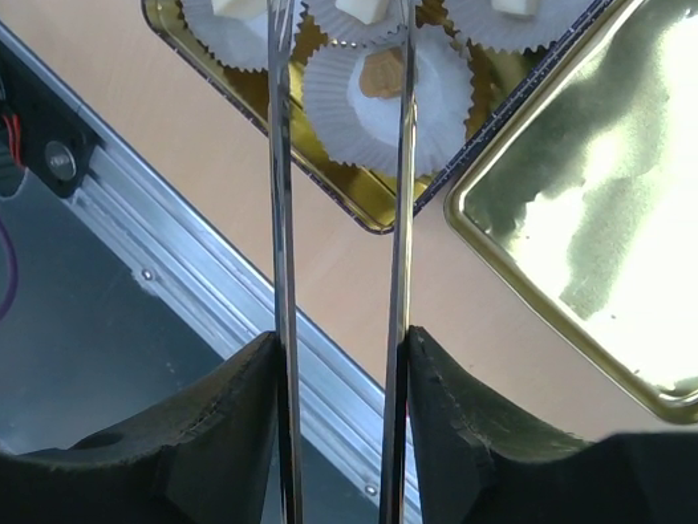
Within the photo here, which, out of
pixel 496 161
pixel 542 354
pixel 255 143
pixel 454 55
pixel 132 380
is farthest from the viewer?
pixel 132 380

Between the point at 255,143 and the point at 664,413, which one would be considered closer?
the point at 664,413

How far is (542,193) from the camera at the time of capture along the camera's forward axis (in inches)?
10.17

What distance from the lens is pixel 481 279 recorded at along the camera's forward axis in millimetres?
293

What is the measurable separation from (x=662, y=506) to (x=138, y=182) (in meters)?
0.401

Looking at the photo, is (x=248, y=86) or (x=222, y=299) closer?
(x=248, y=86)

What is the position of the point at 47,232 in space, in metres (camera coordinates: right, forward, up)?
(-0.261, 0.456, 0.025)

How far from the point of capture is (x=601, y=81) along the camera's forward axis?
0.754ft

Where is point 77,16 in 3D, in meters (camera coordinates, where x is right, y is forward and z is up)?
(-0.179, 0.350, 0.162)

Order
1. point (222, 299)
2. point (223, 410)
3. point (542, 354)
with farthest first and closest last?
1. point (222, 299)
2. point (542, 354)
3. point (223, 410)

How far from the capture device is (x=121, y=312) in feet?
1.479

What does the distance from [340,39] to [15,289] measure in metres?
0.436

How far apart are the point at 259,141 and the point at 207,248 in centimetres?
9.5

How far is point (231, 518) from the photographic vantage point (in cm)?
8.4

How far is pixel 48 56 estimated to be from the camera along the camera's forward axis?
0.376 meters

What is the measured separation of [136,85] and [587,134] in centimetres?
28.1

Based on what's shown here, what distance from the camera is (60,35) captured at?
1.192ft

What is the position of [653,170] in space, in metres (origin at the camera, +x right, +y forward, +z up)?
(0.138, 0.234, 0.042)

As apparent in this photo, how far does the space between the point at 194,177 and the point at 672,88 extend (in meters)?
0.280

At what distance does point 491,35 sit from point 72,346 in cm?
47.1

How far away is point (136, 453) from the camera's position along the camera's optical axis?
63mm

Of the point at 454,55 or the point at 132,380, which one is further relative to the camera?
the point at 132,380

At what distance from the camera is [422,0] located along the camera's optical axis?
22.4 centimetres
